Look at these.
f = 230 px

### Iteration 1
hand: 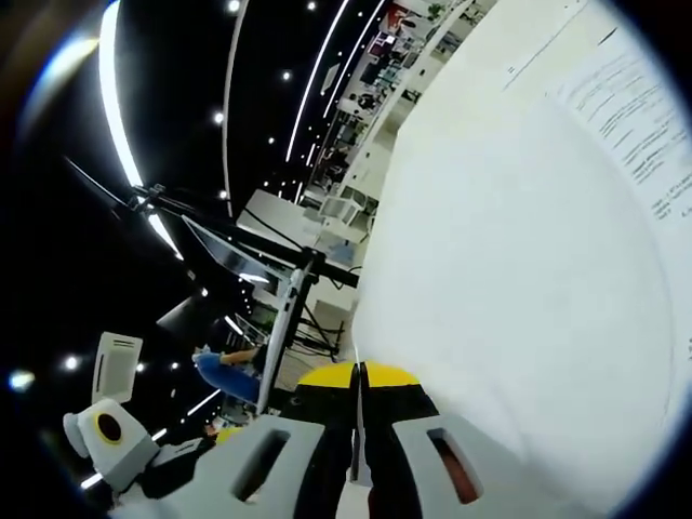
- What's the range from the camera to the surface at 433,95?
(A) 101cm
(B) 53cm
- B
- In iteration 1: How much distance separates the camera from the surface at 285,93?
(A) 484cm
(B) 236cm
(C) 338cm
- C
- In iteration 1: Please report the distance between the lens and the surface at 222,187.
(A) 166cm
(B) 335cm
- B

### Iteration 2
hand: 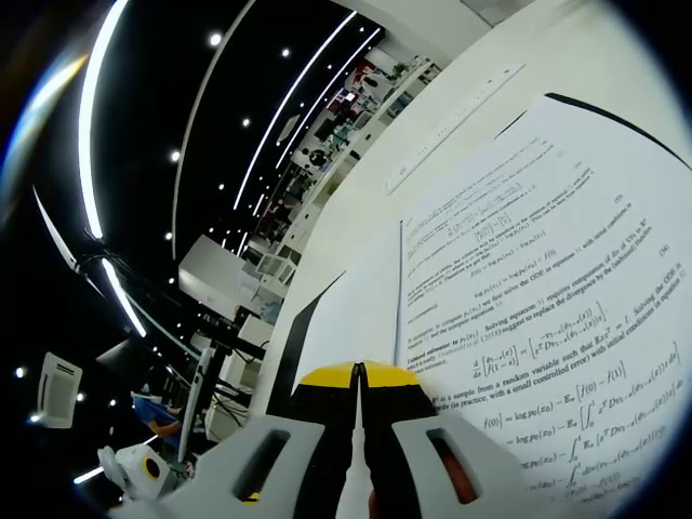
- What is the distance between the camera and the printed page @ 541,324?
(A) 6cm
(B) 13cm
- A
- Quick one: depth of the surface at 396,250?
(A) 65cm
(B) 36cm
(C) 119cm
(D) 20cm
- D
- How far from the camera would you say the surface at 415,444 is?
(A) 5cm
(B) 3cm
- A

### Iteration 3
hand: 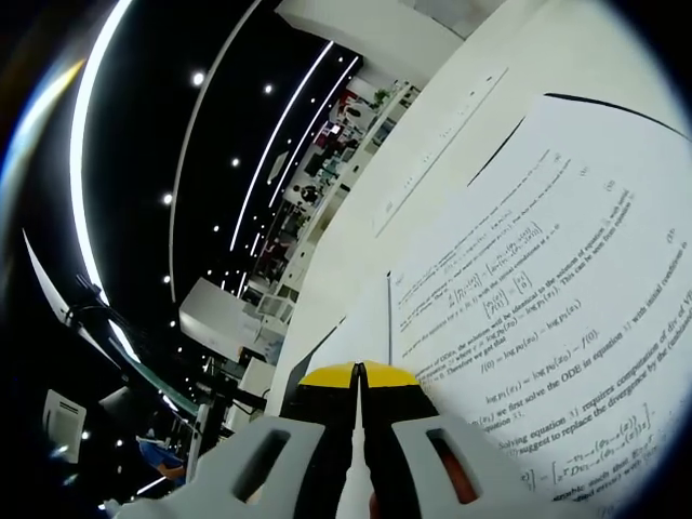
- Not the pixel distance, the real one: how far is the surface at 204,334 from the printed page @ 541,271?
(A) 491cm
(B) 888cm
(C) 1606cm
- A
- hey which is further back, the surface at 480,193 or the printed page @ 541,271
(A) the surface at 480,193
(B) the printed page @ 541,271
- A

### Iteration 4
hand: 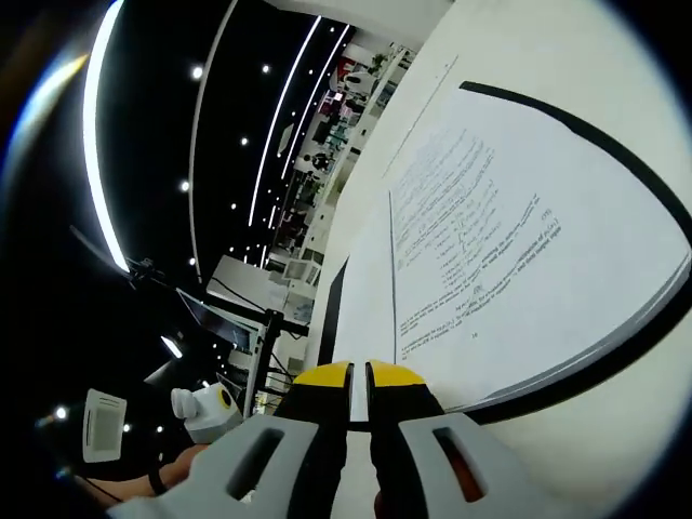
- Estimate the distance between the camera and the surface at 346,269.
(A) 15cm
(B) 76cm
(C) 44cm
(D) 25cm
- C
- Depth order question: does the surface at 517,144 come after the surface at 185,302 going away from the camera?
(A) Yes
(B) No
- B
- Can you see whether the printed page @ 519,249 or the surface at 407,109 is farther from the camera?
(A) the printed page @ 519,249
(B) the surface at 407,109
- B
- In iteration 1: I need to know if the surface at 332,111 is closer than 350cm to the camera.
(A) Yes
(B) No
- B
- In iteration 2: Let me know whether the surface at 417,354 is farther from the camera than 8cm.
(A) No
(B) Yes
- B
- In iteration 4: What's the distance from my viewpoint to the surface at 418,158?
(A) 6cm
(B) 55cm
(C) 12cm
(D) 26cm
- D
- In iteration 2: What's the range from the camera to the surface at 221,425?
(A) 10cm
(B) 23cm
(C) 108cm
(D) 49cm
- C
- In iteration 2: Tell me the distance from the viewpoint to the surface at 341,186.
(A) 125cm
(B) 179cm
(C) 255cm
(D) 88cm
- D
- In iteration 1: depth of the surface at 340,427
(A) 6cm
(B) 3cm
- A
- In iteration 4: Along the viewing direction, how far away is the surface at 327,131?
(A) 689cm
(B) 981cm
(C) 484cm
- C
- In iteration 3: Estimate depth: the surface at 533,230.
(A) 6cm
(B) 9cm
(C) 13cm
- B
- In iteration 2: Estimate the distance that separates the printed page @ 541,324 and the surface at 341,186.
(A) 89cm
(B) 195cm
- A
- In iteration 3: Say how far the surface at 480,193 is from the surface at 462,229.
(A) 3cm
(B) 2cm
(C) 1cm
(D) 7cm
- A
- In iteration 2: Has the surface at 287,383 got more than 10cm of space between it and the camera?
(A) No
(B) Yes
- B
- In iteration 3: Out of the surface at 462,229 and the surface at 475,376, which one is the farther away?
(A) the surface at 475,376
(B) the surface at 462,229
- B
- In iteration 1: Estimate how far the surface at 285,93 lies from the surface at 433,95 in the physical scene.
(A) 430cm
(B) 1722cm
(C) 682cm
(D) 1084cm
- A
